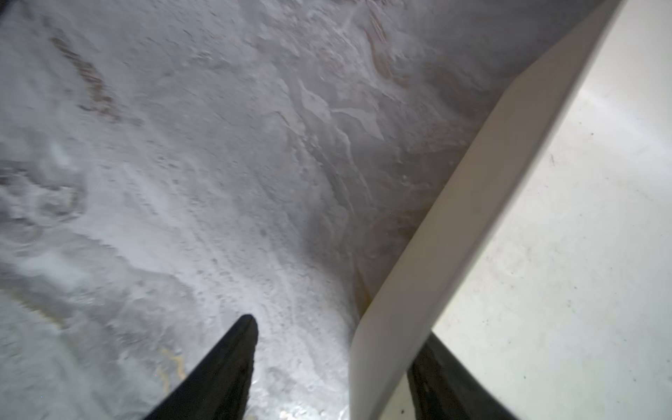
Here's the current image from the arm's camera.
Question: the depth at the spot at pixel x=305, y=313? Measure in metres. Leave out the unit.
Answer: 0.142

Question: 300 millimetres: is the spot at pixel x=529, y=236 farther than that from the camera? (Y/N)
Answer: N

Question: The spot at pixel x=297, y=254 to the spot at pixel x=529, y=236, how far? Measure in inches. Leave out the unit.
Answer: 5.8

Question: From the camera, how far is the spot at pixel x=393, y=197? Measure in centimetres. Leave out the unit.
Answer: 15.1

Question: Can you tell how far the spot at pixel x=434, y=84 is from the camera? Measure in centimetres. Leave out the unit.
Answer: 16.1

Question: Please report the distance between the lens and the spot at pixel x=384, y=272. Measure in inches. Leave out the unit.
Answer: 5.8

